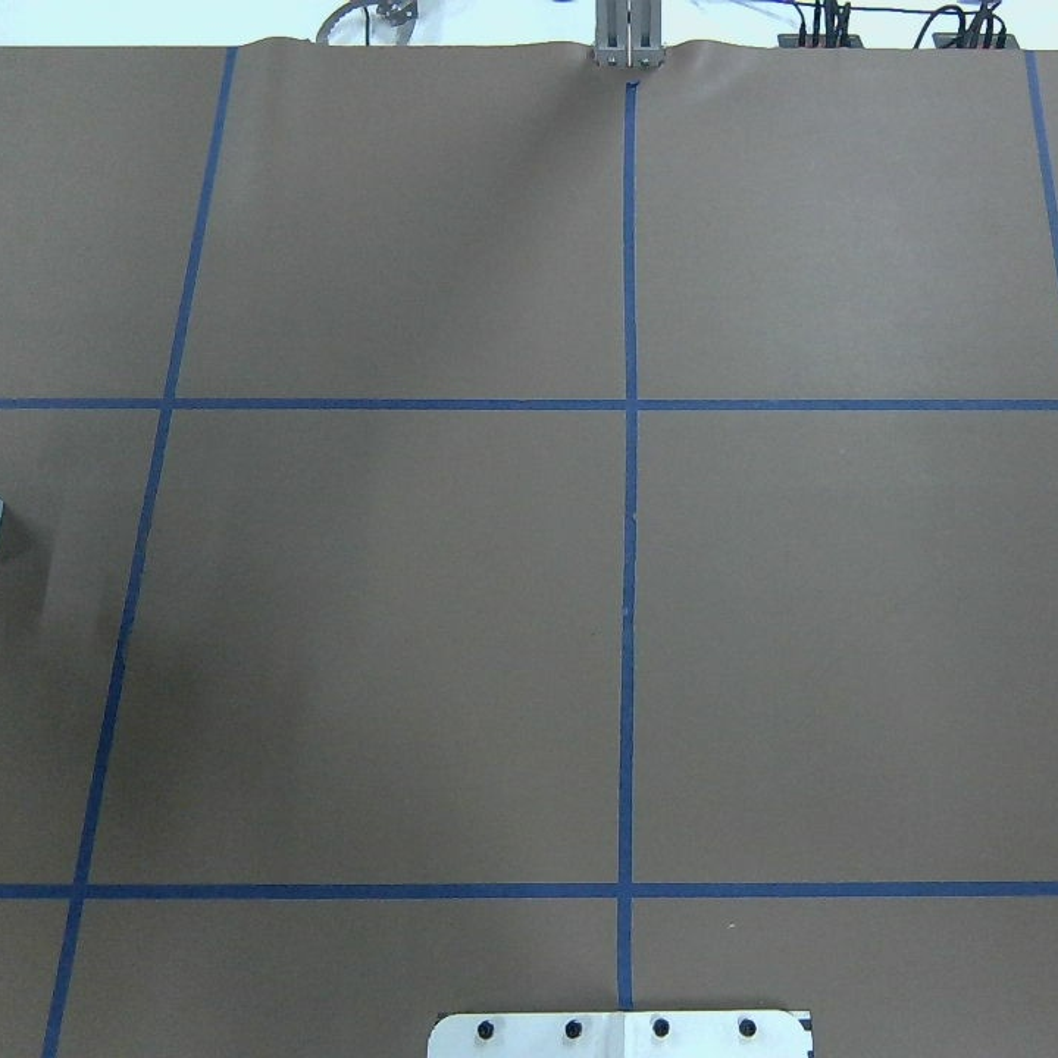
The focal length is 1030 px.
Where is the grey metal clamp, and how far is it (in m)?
(400, 15), 1.174 m
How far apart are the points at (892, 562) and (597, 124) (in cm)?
51.9
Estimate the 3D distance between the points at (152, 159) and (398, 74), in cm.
25.1
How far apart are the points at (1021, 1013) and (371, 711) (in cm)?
52.9
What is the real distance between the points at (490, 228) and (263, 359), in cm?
23.9
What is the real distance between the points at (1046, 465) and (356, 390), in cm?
60.5
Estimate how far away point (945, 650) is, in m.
0.826
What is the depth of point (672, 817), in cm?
77.8
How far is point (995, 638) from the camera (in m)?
0.829
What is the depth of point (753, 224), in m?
0.974
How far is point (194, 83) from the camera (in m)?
1.023
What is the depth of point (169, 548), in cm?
84.7
